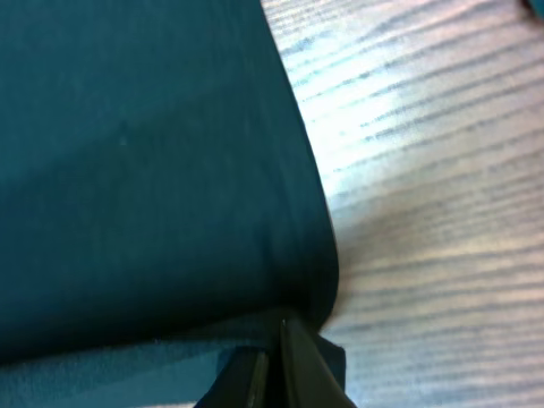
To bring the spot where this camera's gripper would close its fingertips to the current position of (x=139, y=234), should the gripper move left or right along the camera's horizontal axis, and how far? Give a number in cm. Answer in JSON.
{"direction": "left", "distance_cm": 7.4}

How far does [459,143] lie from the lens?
6.87 inches

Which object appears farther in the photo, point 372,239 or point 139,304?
point 139,304

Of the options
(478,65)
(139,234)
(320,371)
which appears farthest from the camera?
(139,234)

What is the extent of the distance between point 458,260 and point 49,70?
0.23 meters

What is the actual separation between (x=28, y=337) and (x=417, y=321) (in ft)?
0.73

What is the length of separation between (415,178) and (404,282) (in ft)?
0.17

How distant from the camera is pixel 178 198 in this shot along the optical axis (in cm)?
20.0

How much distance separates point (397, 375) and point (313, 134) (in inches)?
5.19

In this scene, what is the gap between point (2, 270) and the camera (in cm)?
21.6

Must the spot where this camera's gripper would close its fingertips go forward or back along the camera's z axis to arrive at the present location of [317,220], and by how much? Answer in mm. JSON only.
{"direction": "forward", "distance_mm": 95}

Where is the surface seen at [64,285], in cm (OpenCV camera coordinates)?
(-12.0, 4.7, 21.3)

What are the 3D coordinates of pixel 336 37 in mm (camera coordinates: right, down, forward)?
(32, -83, 182)

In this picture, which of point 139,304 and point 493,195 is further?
point 139,304

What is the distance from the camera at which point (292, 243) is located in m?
0.19

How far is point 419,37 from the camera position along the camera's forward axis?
175mm

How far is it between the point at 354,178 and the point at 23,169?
0.18 m

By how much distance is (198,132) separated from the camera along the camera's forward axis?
195 millimetres

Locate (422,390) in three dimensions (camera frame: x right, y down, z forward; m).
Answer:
(0.077, 0.096, 0.187)

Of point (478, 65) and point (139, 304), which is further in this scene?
point (139, 304)

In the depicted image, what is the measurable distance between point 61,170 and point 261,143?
11.4 centimetres

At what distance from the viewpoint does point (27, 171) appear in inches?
8.17

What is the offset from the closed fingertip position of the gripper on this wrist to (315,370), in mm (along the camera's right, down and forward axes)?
(7, -5, -30)

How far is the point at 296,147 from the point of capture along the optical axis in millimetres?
190

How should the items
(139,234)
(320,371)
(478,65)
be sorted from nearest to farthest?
(320,371), (478,65), (139,234)

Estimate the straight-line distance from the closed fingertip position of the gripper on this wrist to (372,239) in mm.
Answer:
105

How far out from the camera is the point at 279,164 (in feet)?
0.63
